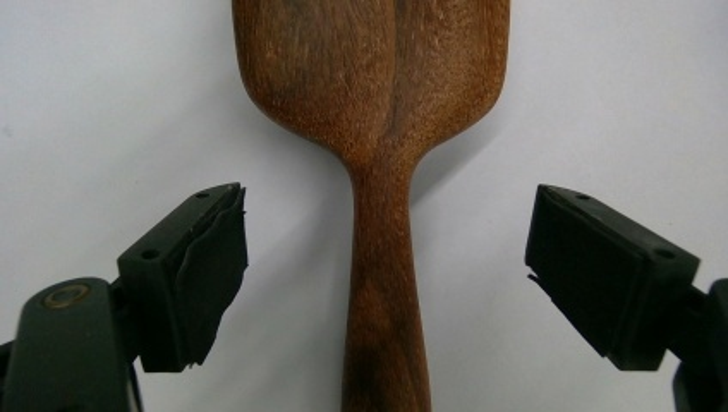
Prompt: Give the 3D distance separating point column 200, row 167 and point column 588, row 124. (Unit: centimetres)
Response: That's roughly 15.4 centimetres.

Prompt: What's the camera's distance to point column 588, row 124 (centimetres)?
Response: 15.4 centimetres or so.

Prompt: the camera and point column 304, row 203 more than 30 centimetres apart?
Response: no

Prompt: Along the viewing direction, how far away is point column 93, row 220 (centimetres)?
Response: The camera is 12.3 centimetres from point column 93, row 220.

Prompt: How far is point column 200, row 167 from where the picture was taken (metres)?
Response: I'd say 0.130 metres.

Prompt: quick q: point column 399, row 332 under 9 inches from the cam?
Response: yes

